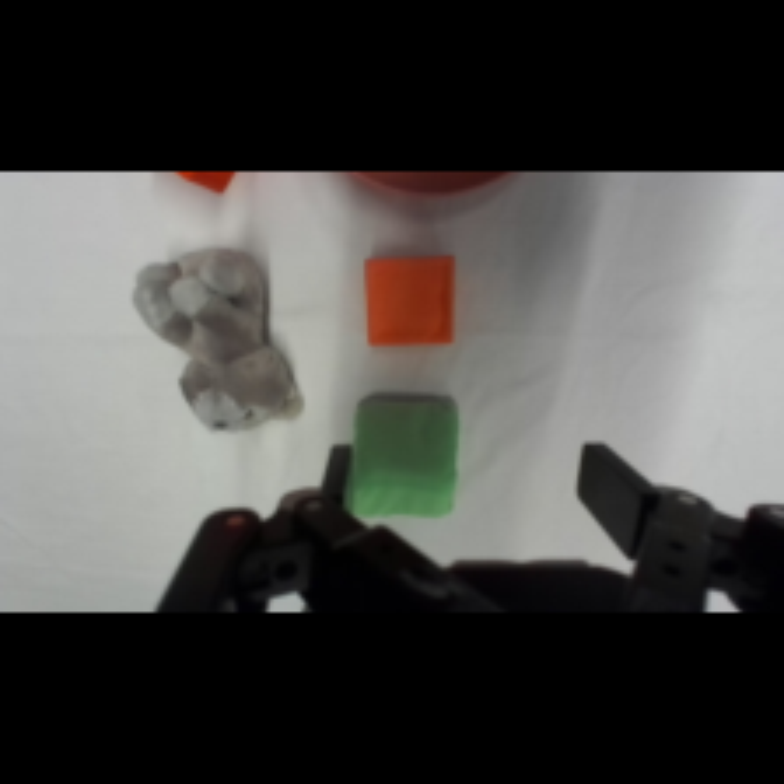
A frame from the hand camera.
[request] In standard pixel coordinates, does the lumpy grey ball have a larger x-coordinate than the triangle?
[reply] No
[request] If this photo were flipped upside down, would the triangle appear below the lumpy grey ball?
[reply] No
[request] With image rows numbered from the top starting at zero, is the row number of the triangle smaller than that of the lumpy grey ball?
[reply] No
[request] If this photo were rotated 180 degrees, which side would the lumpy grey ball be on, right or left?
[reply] Right
